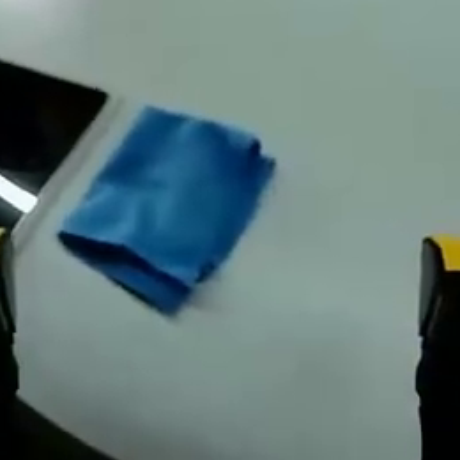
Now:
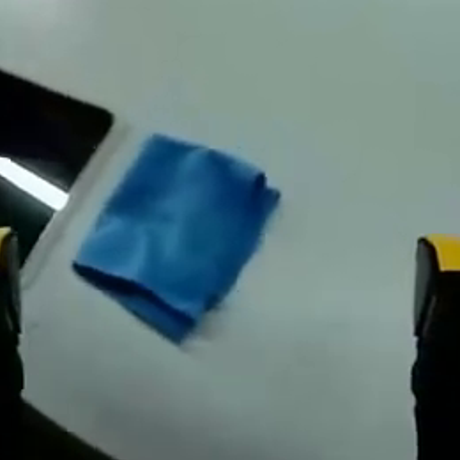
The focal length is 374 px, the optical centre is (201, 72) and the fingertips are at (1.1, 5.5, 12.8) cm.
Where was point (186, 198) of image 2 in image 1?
[180, 166]
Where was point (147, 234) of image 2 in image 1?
[140, 200]
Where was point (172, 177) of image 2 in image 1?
[166, 146]
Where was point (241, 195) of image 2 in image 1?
[237, 163]
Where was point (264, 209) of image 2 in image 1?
[260, 177]
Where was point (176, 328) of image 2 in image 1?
[169, 297]
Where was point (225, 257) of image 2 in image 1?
[221, 224]
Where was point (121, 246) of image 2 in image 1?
[112, 214]
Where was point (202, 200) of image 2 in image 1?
[197, 168]
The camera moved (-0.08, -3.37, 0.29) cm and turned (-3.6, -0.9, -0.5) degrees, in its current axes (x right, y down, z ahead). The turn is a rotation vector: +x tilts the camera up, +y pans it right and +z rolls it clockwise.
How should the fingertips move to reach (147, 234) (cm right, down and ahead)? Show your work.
In image 1: (140, 200)
Lens distortion: too large to triangulate
Estimated depth ≈ 19.5 cm
Right of the camera ≈ -3.0 cm
Down from the camera ≈ 9.1 cm
Offset = (right, down, depth) − fingertips = (-3.0, 9.1, 19.5) − (1.1, 5.5, 12.8) = (-4.1, 3.6, 6.7) cm
Is that point where the fingertips would close? no
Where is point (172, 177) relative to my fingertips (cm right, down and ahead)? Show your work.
In image 1: (166, 146)
Lens distortion: small
Without the rotation = (166, 146) rotated by (3.6, 0.9, 0.5) degrees = (172, 121)
Disparity in y = 121 − 177 = -56 px
Pixels from centre = 121 − 72 = 49 px
Depth = (focal length × move down − pixels from centre × move ahead) / disparity = (374 × (-3.37) − 49 × 0.29) / (-56) = (-1260.38 − 14.21) / (-56) = -1274.59 / (-56) = 22.8 cm
Right of the camera ≈ -1.8 cm
Down from the camera ≈ 6.6 cm
Offset = (right, down, depth) − fingertips = (-1.8, 6.6, 22.8) − (1.1, 5.5, 12.8) = (-2.9, 1.1, 10.0) cm
Is that point where the fingertips would close? no
